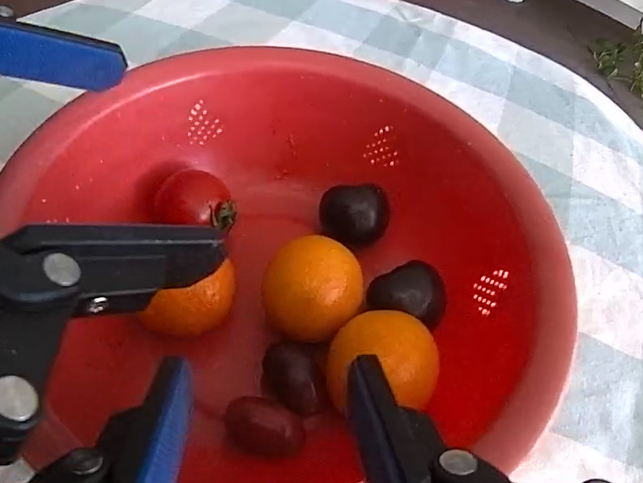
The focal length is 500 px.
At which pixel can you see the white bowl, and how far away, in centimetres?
Not in view

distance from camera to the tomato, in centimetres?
19.2 cm

